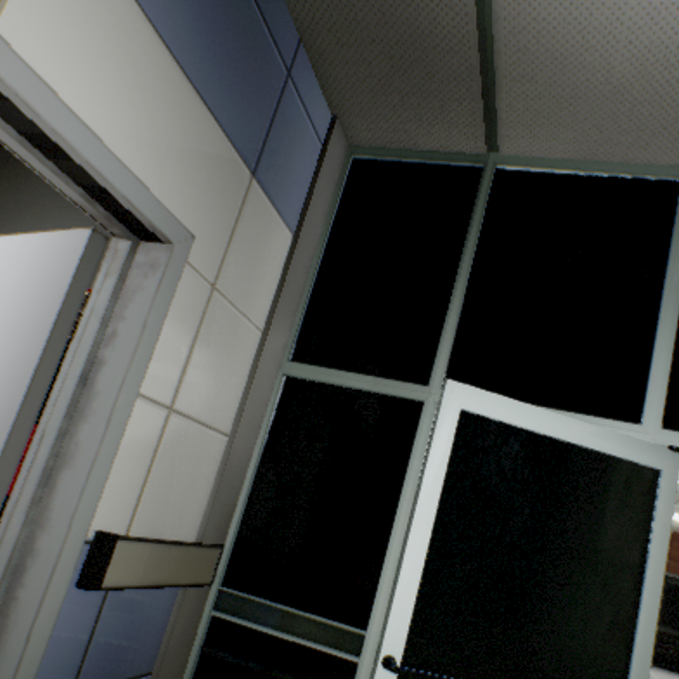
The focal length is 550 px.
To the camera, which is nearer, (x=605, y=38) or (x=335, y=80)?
(x=605, y=38)

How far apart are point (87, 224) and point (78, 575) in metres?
2.13

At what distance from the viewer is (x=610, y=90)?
2312 millimetres

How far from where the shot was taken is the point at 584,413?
2.24m

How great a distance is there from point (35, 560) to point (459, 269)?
2.04m

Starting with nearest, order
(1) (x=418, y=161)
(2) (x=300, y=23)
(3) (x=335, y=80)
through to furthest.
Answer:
(2) (x=300, y=23), (3) (x=335, y=80), (1) (x=418, y=161)

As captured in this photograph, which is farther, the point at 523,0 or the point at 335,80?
the point at 335,80

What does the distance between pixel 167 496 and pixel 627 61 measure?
7.87 ft

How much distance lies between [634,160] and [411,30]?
115cm

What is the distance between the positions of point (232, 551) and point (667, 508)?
1867 millimetres

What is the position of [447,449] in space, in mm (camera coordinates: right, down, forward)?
(400, 411, 1962)

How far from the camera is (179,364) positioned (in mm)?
2101

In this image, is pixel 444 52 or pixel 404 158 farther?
pixel 404 158

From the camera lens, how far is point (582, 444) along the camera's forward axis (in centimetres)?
203

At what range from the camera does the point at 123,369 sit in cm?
183

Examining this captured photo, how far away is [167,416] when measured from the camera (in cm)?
207

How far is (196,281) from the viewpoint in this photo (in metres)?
2.14

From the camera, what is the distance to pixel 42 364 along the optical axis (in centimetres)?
186

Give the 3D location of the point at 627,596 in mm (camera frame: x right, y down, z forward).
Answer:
(1092, 974, 1882)

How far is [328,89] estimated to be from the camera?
2.83 metres

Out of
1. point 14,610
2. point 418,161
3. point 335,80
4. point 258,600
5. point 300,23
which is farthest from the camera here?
point 418,161

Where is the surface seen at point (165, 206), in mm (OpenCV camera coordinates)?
(-539, -398, 1906)

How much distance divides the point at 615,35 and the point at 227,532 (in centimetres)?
252
